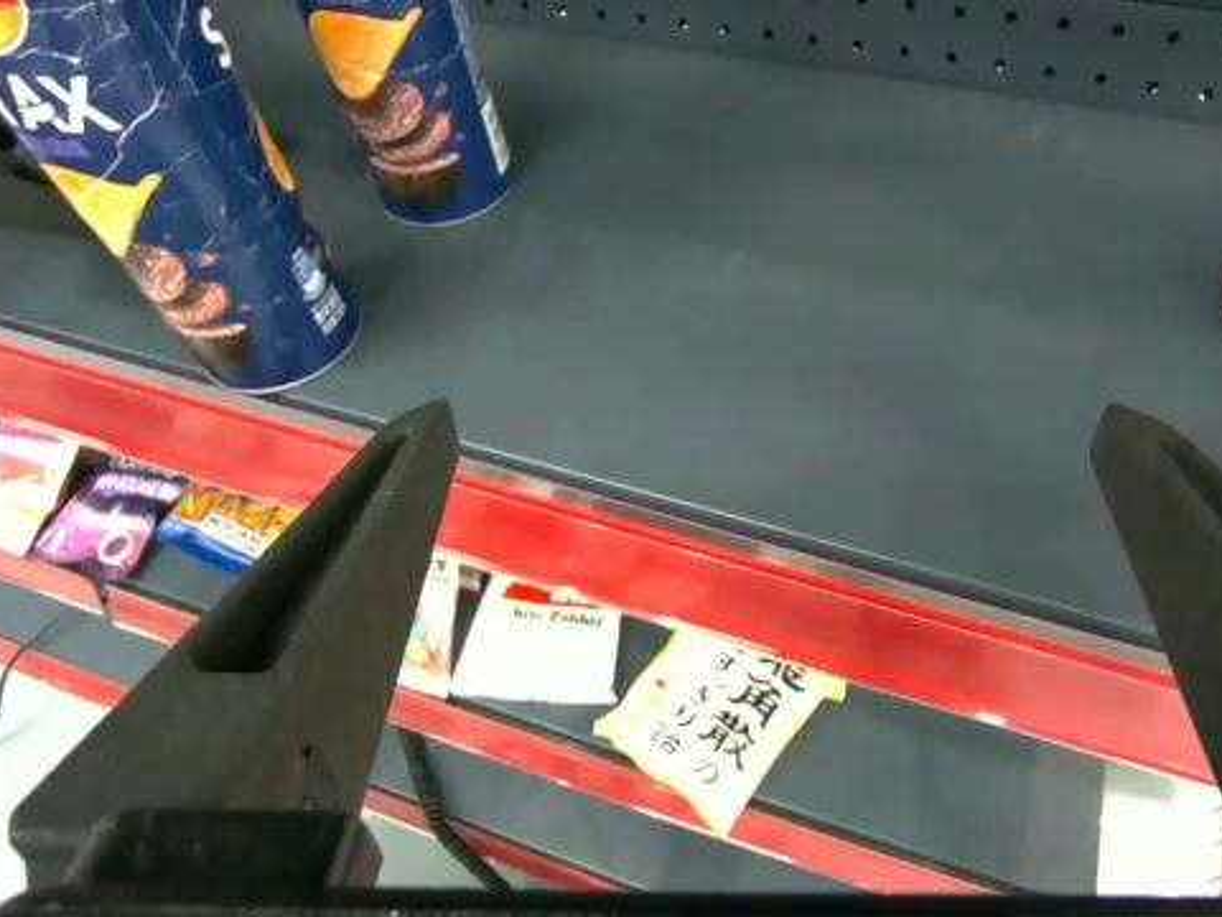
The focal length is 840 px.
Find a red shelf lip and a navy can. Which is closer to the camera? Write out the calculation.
Red shelf lip: at (1006, 671), depth ≈ 26.6 cm
Navy can: at (103, 75), depth ≈ 21.7 cm
Comparison: 21.7 < 26.6
Closer: navy can
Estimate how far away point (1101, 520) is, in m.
0.28
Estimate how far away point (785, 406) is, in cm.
31.2
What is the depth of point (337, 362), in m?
0.34
